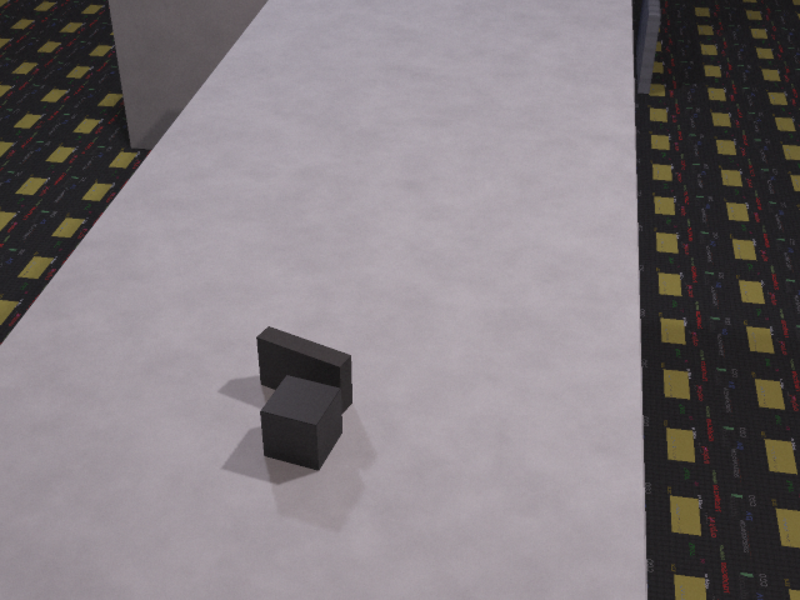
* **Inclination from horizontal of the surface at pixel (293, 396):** 0 degrees
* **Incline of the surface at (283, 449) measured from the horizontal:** 90 degrees
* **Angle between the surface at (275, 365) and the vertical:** 0 degrees
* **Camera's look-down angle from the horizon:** 35 degrees
